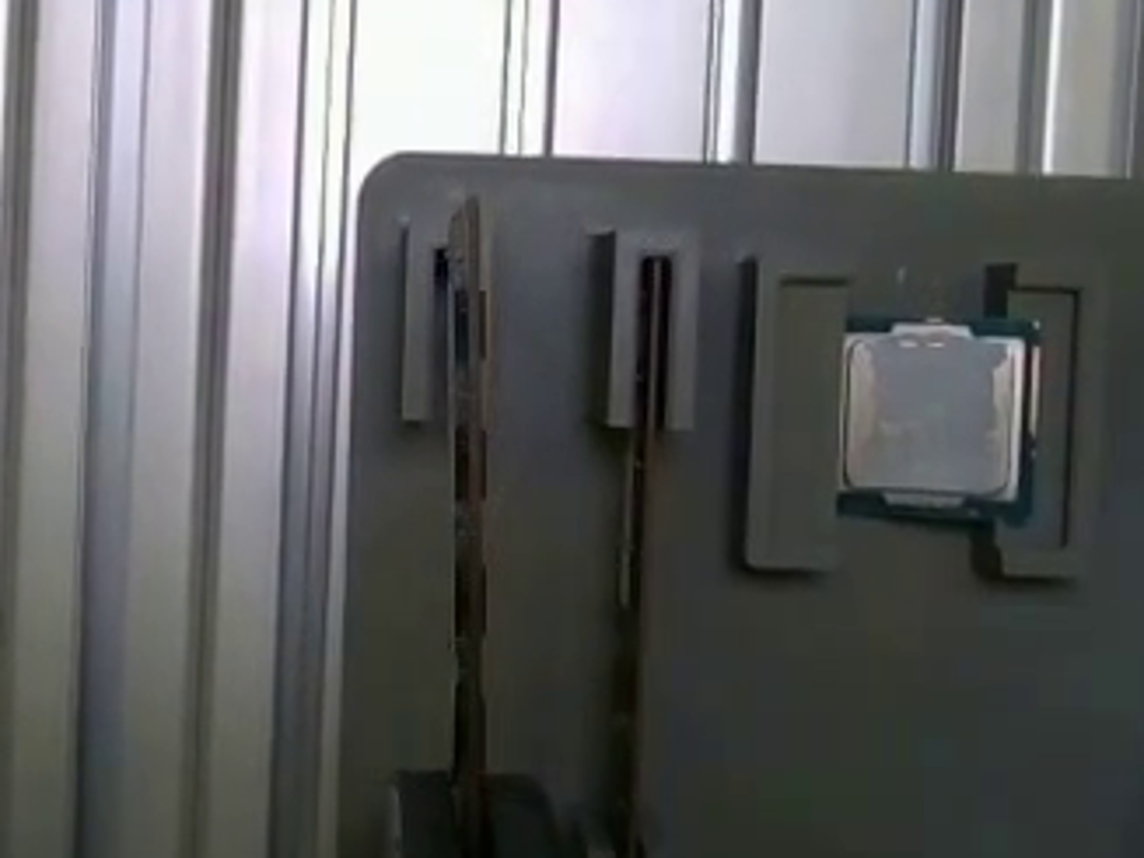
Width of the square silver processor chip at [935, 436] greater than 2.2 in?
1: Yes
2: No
2
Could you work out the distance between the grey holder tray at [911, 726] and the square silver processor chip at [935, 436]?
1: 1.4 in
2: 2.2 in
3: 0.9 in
2
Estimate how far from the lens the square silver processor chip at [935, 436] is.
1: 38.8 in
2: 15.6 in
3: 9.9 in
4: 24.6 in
3
